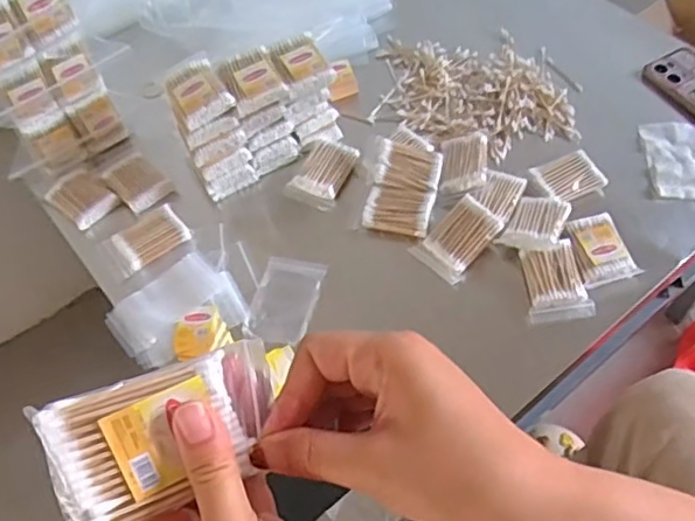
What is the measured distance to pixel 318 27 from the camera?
0.91m

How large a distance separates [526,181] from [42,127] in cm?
54.8

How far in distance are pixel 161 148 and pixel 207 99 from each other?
0.17m

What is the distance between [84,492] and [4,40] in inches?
22.75

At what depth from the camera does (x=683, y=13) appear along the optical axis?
1.36 m

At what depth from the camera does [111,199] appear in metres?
0.79

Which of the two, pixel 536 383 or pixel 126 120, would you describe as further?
pixel 126 120

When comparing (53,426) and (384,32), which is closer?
(53,426)

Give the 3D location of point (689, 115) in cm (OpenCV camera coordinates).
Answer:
(41.1, -17.5, 80.2)

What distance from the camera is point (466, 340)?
0.68 m

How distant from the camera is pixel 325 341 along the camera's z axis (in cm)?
29.7

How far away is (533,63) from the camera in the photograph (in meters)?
0.84

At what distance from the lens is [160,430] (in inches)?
11.19

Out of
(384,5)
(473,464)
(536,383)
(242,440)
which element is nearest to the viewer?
(473,464)

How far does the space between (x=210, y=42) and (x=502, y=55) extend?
14.85 inches

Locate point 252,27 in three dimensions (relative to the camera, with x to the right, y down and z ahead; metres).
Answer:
(-0.125, -0.310, 0.912)

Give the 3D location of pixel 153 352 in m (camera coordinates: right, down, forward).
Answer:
(-0.191, 0.090, 0.679)

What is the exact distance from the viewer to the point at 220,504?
0.27m

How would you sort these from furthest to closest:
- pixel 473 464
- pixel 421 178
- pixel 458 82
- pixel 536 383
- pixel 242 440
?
pixel 458 82
pixel 421 178
pixel 536 383
pixel 242 440
pixel 473 464

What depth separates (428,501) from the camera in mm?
257

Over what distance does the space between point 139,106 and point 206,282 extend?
0.989ft

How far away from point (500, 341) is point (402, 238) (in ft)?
0.51

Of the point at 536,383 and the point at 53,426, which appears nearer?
the point at 53,426
